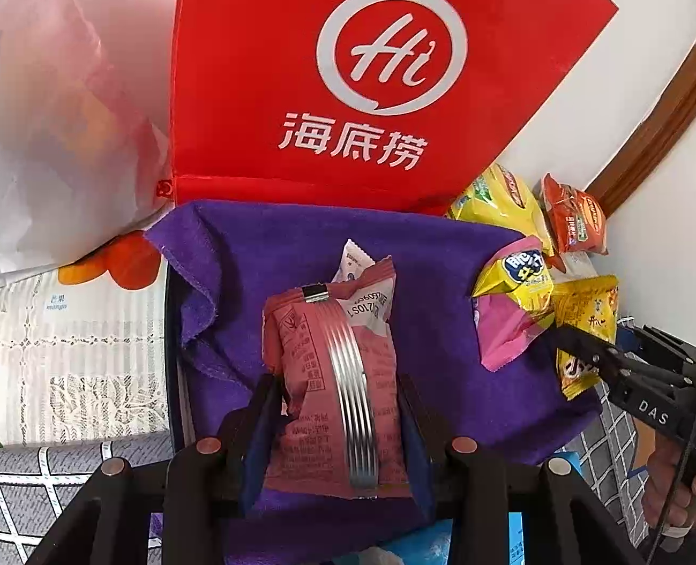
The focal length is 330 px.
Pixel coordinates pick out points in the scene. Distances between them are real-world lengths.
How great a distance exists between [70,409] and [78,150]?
0.145 metres

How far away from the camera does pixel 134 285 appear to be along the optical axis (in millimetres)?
185

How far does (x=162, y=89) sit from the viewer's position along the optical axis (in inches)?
7.67

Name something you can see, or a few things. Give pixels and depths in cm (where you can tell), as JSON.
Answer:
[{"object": "pink snack packet", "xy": [330, 388], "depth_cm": 9.1}, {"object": "yellow packet", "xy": [588, 306], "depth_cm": 18.5}, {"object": "yellow-and-pink packet", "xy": [513, 302], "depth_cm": 23.0}, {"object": "red Haidilao bag", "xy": [368, 61], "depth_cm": 14.7}, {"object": "white bag", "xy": [20, 115]}, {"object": "purple cloth", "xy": [427, 270], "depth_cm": 26.9}]

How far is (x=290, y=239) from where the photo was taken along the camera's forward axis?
0.228 metres

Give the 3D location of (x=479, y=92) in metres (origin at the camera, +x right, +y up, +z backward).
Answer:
(0.083, 0.119, -0.170)

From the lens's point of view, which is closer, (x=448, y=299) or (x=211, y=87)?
(x=211, y=87)

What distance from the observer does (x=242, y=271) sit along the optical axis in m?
0.212

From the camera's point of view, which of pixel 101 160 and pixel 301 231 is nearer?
pixel 101 160

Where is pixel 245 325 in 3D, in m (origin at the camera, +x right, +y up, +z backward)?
(-0.063, -0.026, -0.195)

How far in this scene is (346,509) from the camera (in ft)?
0.480

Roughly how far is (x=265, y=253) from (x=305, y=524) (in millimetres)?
172

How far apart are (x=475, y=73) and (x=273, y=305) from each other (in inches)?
6.84

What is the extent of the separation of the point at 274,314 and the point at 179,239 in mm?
96

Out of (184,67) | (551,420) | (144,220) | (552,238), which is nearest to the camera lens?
(184,67)

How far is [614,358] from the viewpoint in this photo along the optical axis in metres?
0.146

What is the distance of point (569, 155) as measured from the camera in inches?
15.99

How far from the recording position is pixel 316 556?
11.0 centimetres
